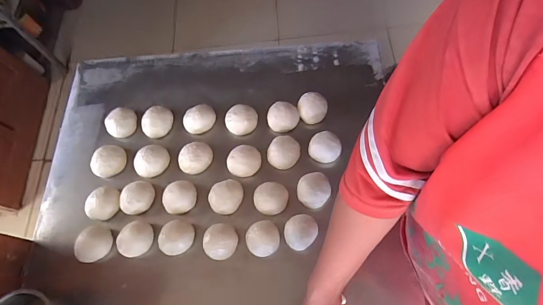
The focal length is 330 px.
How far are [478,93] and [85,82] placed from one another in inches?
36.93

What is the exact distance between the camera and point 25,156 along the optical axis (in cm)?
171.5

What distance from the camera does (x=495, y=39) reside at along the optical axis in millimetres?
205

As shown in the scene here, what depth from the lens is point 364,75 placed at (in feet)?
2.634

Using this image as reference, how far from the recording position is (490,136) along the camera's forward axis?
0.746ft

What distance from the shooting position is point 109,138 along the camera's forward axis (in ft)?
2.677

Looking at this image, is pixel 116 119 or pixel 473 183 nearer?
pixel 473 183

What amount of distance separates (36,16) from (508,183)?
261.6 centimetres

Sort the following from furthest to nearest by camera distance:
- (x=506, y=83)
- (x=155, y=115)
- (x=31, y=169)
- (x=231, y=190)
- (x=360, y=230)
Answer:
(x=31, y=169) → (x=155, y=115) → (x=231, y=190) → (x=360, y=230) → (x=506, y=83)

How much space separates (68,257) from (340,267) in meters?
0.605

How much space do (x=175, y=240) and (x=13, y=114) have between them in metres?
1.528

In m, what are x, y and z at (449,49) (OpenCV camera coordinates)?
(0.135, -0.078, 0.241)

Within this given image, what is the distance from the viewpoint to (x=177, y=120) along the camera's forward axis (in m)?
0.818

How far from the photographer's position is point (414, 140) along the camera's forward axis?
0.313 metres

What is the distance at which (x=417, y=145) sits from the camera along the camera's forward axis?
31.5cm

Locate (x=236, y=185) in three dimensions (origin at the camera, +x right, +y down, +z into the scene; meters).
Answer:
(-0.073, 0.069, 0.700)

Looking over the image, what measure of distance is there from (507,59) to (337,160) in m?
0.529

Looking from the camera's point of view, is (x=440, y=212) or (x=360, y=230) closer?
(x=440, y=212)

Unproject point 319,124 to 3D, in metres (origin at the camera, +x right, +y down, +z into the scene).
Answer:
(0.111, -0.064, 0.761)

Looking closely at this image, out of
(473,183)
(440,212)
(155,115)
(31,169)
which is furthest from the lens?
(31,169)

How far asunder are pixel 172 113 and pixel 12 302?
467 mm

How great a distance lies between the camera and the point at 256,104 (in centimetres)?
80.7
